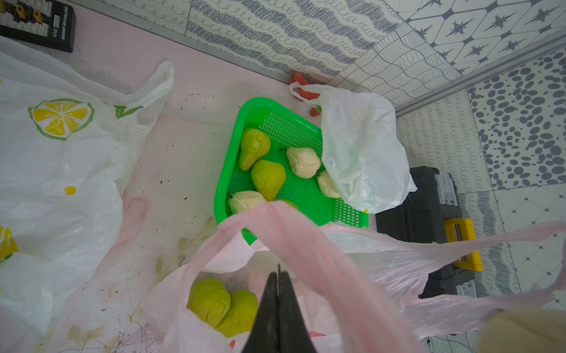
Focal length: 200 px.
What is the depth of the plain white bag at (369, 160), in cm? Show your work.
True span ≈ 30.4 cm
Edge pixels: (336, 88), (391, 208)
Span in pixels = sqrt((391 - 336)^2 + (208 - 88)^2) = 132 px
Depth = focal length * true span / span in pixels = 200 * 30.4 / 132 = 46.1 cm
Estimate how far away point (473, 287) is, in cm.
55.1
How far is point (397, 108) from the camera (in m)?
0.822
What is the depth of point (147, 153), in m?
0.349
